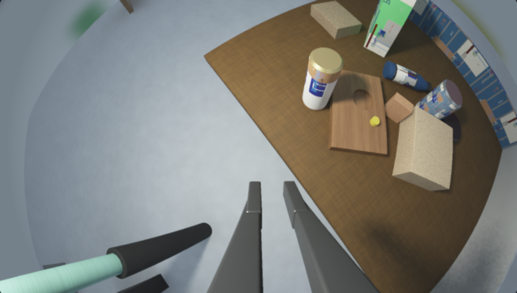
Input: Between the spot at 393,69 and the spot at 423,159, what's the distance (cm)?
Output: 21.7
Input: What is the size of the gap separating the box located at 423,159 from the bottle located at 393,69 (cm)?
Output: 8.8
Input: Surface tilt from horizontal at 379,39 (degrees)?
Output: 90
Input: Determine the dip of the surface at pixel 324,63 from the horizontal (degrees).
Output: 0
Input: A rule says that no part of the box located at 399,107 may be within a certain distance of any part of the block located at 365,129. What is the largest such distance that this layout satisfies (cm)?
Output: 0.5
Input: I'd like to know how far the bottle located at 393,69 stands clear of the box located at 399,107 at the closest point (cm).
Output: 7.1
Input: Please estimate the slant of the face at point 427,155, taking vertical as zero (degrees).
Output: 90
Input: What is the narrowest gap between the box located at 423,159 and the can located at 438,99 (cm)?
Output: 0.9
